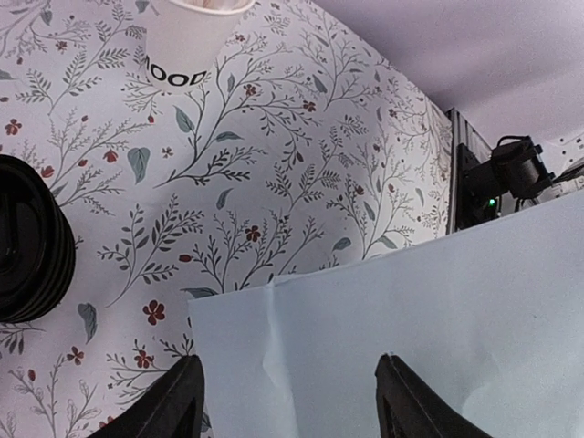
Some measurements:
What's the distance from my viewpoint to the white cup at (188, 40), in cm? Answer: 20.8 centimeters
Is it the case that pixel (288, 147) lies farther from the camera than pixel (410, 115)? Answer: no
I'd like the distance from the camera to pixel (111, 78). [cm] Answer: 24.5 centimeters
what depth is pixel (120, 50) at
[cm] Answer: 25.8 centimeters
